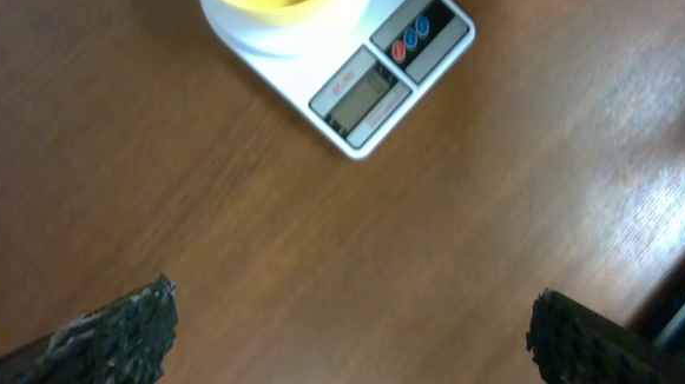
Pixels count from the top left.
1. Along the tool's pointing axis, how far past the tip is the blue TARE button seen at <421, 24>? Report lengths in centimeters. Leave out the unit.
26
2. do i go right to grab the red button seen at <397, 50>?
yes
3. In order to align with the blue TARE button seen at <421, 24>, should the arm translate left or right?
right
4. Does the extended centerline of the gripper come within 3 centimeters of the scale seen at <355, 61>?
yes
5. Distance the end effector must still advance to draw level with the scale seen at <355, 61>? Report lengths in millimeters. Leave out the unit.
245
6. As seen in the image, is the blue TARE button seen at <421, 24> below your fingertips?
no
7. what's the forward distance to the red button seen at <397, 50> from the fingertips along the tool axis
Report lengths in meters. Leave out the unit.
0.25
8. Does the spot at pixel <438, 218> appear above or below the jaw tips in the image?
above
